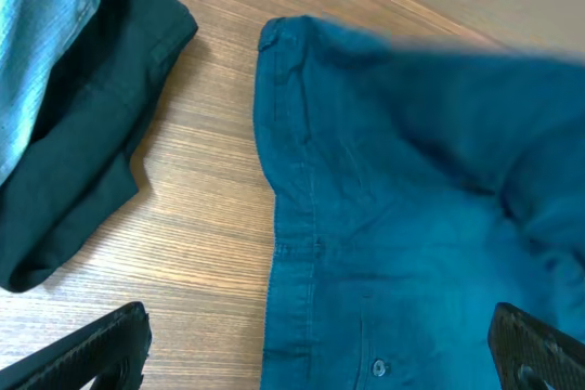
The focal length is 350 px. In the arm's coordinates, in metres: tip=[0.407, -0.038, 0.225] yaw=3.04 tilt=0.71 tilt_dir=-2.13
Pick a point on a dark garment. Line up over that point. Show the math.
Dark garment: pixel (69, 184)
Where the gripper would land: (226, 273)
Offset right in the picture ≈ -0.115 m
Offset up in the picture ≈ 0.064 m
Picture right, in the arm's axes = (cos(yaw), sin(yaw)) = (cos(3.04), sin(3.04)) = (-0.995, 0.101)
Picture up, in the arm's axes = (-sin(yaw), cos(yaw)) = (-0.101, -0.995)
Move = offset right × picture right + offset up × picture up = -0.115 × (-0.995, 0.101) + 0.064 × (-0.101, -0.995) = (0.108, -0.075) m
Goal = tip + move = (0.407, -0.038) + (0.108, -0.075) = (0.515, -0.113) m
Distance to move = √(0.108² + (-0.075)²) = 0.131 m
Already lined up (within 0.02 m)? 0.131 ≥ 0.02, so no
